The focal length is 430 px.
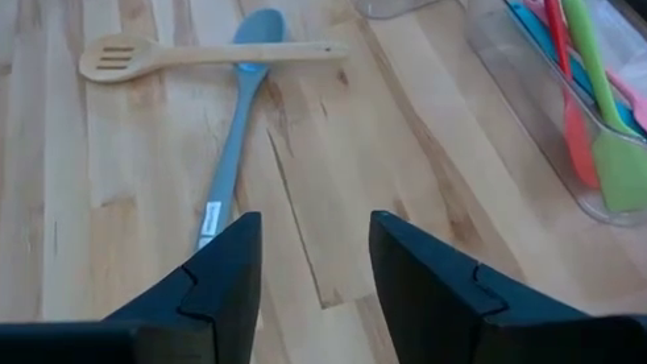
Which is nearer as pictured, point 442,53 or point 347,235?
point 347,235

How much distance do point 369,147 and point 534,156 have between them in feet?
0.43

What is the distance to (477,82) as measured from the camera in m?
0.40

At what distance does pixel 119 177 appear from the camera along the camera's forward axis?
1.260 ft

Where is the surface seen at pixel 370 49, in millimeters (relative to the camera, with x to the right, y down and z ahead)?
(46, -131, 424)

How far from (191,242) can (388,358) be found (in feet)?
0.58

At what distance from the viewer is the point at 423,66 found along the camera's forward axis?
1.345 ft

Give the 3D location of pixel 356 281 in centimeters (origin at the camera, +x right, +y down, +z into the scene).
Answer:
(2.4, 7.4, 33.0)

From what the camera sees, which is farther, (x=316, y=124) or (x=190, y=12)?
(x=190, y=12)

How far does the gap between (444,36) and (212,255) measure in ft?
1.32

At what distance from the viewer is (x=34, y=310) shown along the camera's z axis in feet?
1.10

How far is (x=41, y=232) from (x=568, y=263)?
431mm

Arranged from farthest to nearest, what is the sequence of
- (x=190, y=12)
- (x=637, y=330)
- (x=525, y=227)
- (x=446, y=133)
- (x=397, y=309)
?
1. (x=190, y=12)
2. (x=446, y=133)
3. (x=525, y=227)
4. (x=397, y=309)
5. (x=637, y=330)

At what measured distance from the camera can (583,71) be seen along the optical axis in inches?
15.04

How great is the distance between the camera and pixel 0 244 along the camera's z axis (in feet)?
1.19

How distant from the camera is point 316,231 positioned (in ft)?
1.15

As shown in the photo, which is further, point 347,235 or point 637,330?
point 347,235

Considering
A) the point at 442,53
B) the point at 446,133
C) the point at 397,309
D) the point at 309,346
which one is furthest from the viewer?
the point at 442,53

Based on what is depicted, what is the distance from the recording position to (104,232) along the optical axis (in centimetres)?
36.2

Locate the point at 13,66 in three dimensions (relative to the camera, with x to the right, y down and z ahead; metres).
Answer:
(-0.360, -0.134, 0.457)

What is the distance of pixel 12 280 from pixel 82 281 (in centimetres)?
6.7

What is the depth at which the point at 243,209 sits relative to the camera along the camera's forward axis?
36.2 cm

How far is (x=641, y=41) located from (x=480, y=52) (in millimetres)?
135
